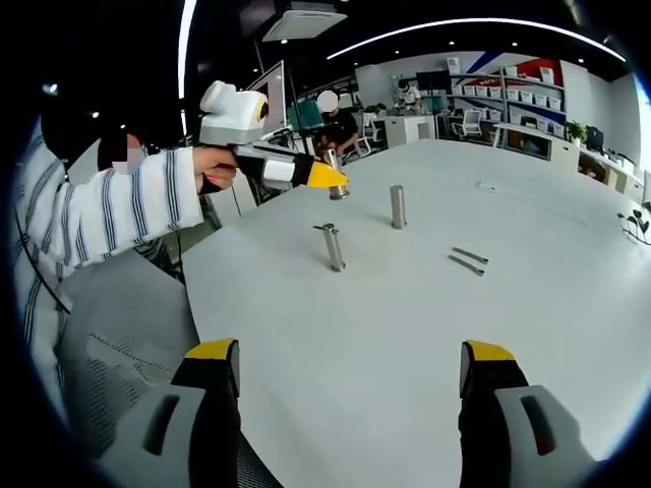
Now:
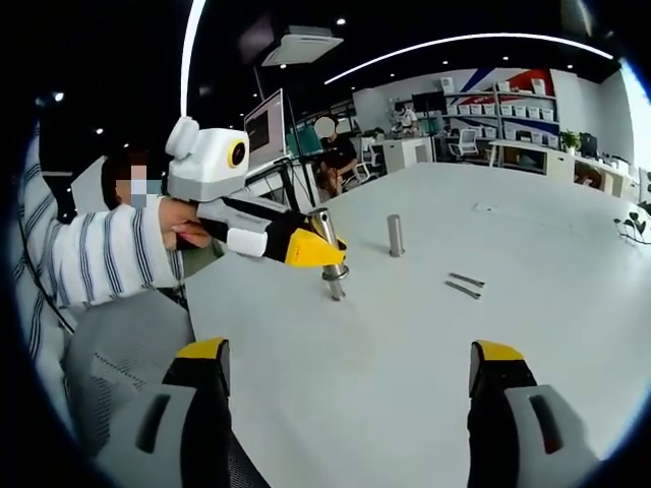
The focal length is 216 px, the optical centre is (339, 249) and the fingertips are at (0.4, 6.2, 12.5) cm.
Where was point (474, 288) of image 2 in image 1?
[478, 264]
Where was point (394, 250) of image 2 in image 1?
[396, 222]
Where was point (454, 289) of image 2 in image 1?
[457, 264]
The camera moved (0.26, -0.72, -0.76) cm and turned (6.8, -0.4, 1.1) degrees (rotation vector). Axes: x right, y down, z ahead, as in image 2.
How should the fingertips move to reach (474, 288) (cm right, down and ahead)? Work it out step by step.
Same point in image 1: (478, 264)
Lens distortion: too large to triangulate
Depth: about 23.2 cm
Right of the camera: about 17.1 cm
Down from the camera: about 4.9 cm
Offset = (right, down, depth) - fingertips = (17.1, 4.9, 23.2) - (0.4, 6.2, 12.5) = (16.7, -1.3, 10.7) cm
Is that point where the fingertips would close? no
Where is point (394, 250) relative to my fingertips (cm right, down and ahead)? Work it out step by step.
Same point in image 1: (396, 222)
Lens distortion: small
Without the rotation = (396, 222) rotated by (-6.8, 0.4, -1.1) degrees = (397, 247)
Shift in x = 397 - 394 = 3 px, too small to triangulate
Depth: about 33.2 cm
Right of the camera: about 8.6 cm
Down from the camera: about 0.2 cm
Offset = (right, down, depth) - fingertips = (8.6, 0.2, 33.2) - (0.4, 6.2, 12.5) = (8.2, -6.0, 20.7) cm
Is that point where the fingertips would close? no
